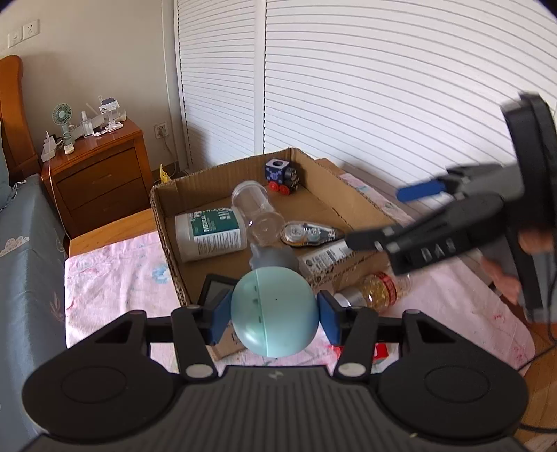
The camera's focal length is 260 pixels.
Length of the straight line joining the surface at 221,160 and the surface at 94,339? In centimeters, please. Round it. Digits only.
124

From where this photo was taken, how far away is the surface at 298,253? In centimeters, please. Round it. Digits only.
33

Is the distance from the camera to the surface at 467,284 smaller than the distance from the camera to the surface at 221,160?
yes

